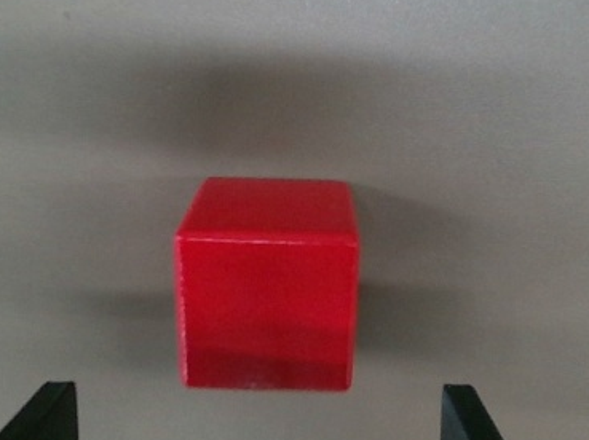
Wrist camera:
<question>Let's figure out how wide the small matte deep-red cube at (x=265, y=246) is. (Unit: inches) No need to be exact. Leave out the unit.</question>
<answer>2</answer>
